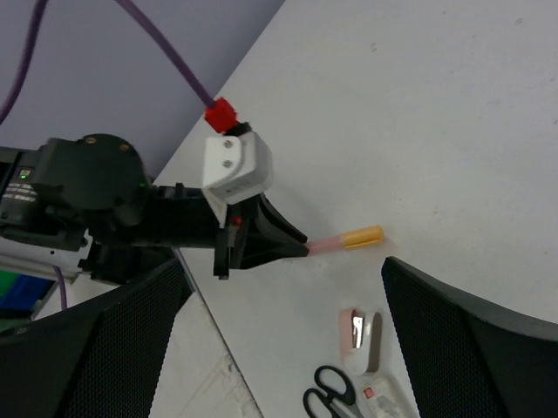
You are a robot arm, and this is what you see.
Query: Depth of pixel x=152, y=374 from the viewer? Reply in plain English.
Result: It's 4.4 inches away.
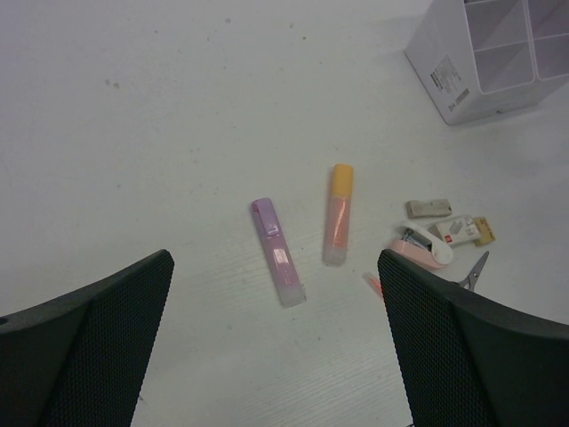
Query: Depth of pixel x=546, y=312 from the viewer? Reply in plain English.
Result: It's 16.1 inches away.
